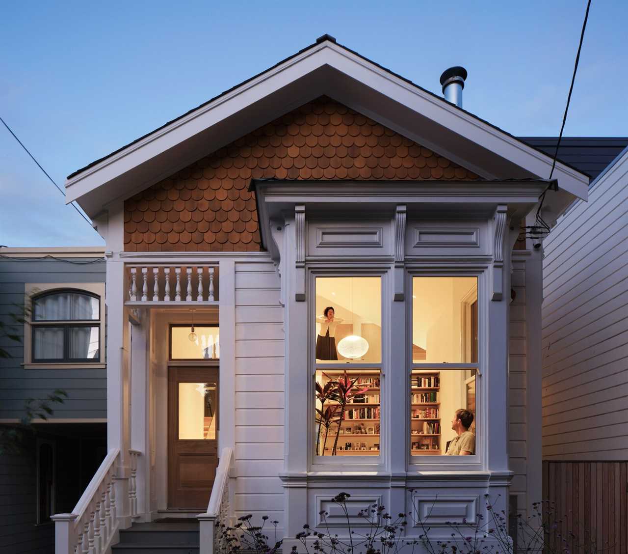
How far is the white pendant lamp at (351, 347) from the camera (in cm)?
624.6
